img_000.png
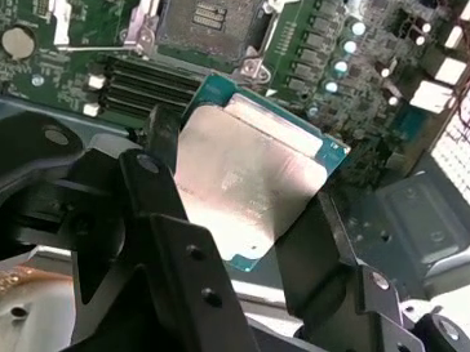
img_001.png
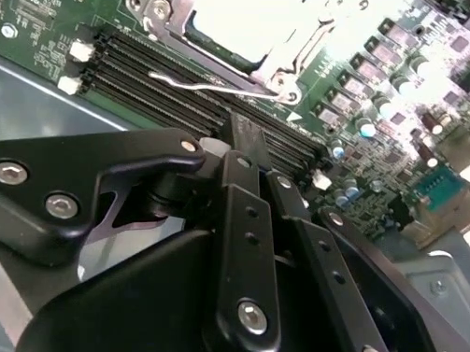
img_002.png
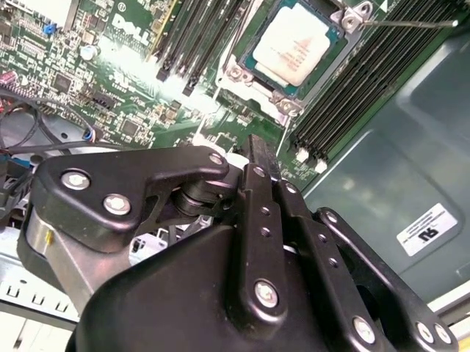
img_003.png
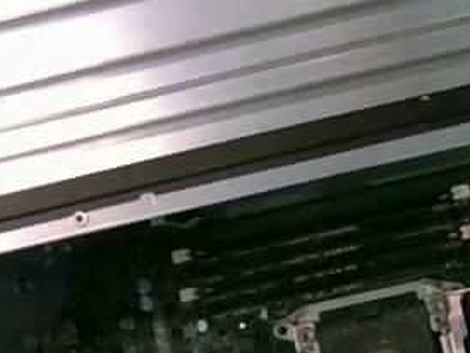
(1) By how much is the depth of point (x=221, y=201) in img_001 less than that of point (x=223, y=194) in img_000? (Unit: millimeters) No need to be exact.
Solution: 50 mm
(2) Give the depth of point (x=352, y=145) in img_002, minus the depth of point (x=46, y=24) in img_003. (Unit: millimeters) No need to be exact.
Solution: -186 mm
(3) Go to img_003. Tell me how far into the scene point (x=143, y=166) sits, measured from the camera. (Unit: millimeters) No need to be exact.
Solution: roughly 226 mm
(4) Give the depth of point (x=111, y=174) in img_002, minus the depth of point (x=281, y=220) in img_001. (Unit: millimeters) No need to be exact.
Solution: -27 mm
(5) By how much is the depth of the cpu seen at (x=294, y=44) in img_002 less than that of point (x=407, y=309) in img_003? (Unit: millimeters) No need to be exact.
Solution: 143 mm
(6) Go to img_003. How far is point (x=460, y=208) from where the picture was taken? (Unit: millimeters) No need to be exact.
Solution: roughly 335 mm
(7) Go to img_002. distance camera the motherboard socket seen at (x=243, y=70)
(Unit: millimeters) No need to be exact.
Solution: roughly 214 mm
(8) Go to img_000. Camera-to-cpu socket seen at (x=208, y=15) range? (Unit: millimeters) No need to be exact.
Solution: roughly 327 mm
